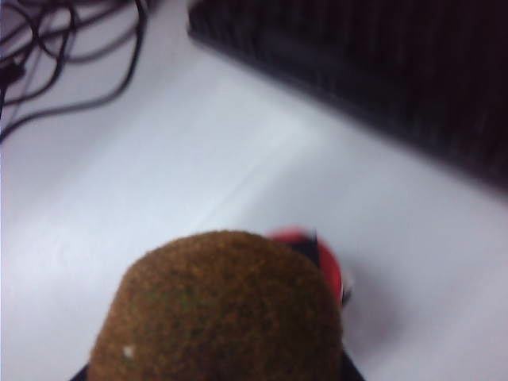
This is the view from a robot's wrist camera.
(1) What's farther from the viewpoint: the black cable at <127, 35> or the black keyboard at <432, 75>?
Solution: The black cable.
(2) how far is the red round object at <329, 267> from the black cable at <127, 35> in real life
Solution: I'd say 28.5 cm.
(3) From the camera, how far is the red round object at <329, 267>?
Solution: Estimated at 18.8 cm.
